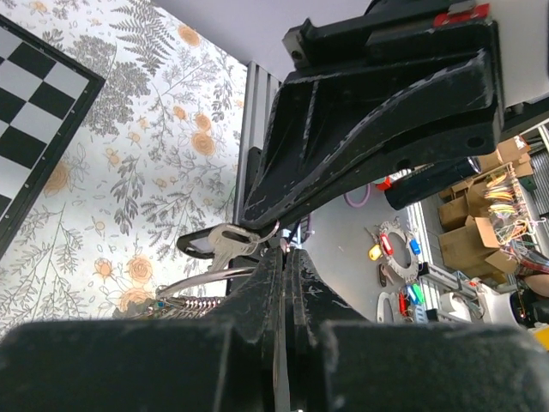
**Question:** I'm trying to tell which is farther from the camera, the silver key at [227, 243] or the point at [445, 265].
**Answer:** point at [445, 265]

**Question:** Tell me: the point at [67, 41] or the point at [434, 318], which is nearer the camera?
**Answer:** point at [67, 41]

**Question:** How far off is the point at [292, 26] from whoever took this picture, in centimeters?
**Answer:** 67.6

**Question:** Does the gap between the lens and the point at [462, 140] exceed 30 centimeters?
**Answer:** No.

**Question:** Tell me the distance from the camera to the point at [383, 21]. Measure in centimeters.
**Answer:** 16.1

